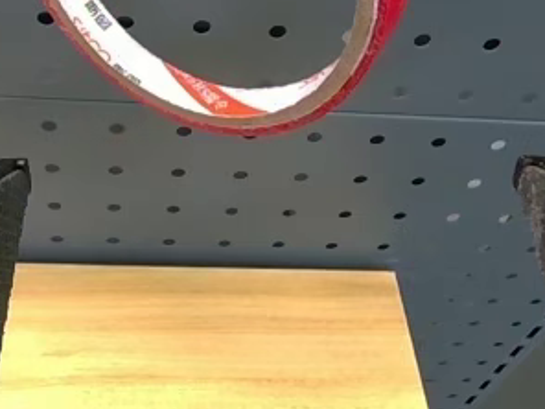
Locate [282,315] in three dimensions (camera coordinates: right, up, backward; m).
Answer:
(0.004, -0.047, -0.319)

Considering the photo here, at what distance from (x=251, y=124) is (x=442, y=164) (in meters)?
0.143

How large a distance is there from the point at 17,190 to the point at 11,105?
0.493 ft

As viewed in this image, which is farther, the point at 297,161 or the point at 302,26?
the point at 297,161

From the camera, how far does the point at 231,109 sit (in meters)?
0.162

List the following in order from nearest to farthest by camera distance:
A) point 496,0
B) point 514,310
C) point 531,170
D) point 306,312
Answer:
point 531,170
point 496,0
point 306,312
point 514,310

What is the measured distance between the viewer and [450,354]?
1.473 feet

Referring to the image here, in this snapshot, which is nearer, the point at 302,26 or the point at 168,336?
the point at 302,26

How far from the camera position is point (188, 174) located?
273 millimetres

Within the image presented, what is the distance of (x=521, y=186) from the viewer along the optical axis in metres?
0.112

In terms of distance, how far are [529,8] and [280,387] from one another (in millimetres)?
170

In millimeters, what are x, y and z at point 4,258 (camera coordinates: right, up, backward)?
(-34, -7, -92)

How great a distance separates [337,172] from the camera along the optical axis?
0.925 ft

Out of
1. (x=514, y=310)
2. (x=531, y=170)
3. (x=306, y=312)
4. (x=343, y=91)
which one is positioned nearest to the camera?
(x=531, y=170)

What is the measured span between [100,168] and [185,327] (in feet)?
0.264

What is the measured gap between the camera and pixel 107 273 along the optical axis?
1.026 ft

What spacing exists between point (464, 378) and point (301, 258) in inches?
8.05

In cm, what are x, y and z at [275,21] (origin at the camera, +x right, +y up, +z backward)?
(0.1, 5.5, -21.5)

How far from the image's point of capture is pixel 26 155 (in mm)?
255

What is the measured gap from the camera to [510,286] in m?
0.381

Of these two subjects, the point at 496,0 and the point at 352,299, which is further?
the point at 352,299

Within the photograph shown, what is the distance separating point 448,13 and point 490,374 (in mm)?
317

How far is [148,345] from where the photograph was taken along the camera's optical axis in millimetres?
298
